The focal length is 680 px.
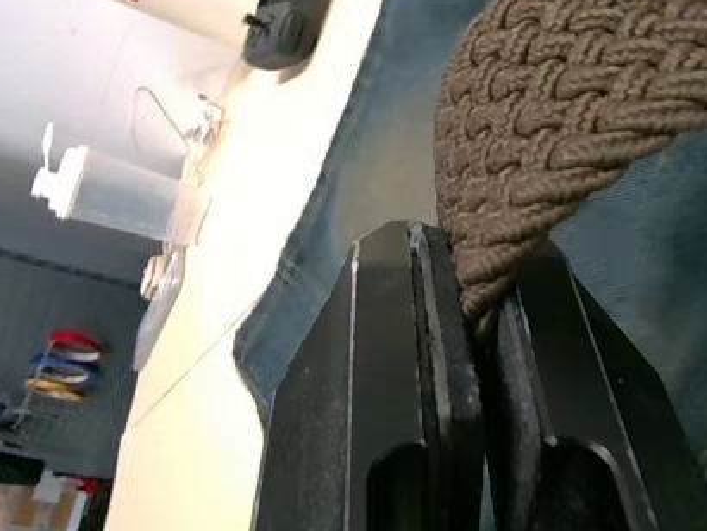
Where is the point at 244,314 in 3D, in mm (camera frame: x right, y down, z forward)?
(-75, 33, 475)

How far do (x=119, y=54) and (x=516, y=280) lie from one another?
2.691 ft

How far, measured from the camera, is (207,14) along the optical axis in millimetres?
663

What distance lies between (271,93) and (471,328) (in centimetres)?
55.4

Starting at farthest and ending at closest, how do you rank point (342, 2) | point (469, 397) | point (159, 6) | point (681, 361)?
point (159, 6) > point (342, 2) > point (681, 361) > point (469, 397)

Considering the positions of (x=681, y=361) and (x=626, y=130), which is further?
(x=681, y=361)

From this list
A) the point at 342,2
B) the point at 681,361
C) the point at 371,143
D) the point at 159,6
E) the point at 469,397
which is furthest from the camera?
the point at 159,6

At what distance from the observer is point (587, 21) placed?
2.68 inches

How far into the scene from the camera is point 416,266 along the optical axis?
0.075m

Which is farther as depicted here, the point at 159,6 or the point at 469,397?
the point at 159,6

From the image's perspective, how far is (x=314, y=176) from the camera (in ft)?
1.362

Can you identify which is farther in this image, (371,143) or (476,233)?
(371,143)

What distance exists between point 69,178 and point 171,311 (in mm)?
170

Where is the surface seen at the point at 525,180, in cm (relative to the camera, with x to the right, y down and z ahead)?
(1.8, -0.9, 6.8)

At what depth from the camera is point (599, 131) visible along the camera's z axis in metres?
0.065

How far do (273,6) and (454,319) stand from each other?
1.714 feet

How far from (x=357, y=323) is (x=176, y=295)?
695mm

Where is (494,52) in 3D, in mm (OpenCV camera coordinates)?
(16, -24, 74)

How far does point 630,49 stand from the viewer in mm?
65

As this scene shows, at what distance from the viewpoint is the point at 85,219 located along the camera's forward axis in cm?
73.1

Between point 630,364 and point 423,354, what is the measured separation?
0.065ft

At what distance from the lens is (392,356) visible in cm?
6.3

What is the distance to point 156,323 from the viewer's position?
75.9cm
